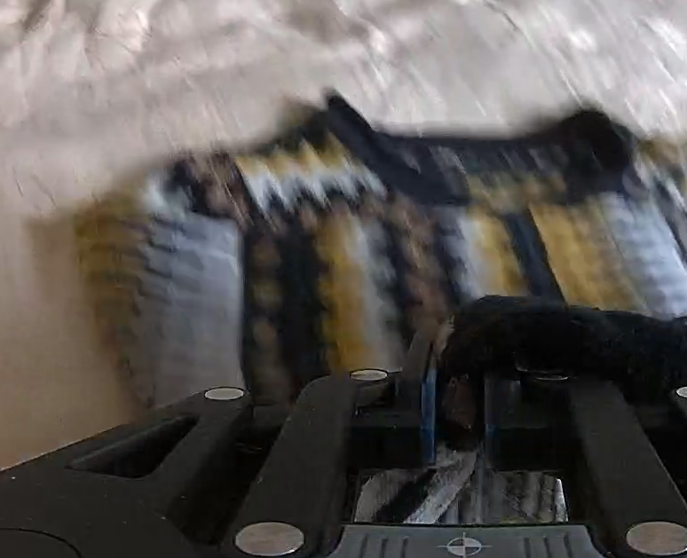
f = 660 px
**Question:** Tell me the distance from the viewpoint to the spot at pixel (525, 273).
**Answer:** 0.296 meters

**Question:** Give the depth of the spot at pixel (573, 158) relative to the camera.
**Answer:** 0.370 meters

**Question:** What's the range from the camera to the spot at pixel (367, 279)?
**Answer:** 0.285 meters

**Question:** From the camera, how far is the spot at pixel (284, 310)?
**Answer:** 0.272 meters

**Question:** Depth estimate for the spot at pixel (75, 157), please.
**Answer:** 0.312 meters

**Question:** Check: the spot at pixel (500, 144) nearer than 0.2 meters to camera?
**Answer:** no

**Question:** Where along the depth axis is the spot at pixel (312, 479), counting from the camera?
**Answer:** 0.077 meters

